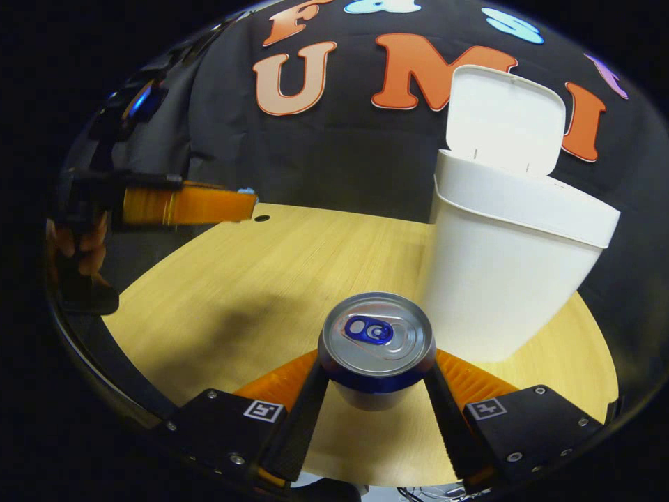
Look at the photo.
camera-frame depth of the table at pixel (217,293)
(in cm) about 43.0 cm
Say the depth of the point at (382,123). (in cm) about 49.5 cm
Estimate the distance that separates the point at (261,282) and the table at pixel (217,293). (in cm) about 10.8 cm
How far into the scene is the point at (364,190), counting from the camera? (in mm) about 682 mm
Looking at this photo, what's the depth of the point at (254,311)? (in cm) about 38.6 cm
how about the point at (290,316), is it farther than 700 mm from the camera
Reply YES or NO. NO
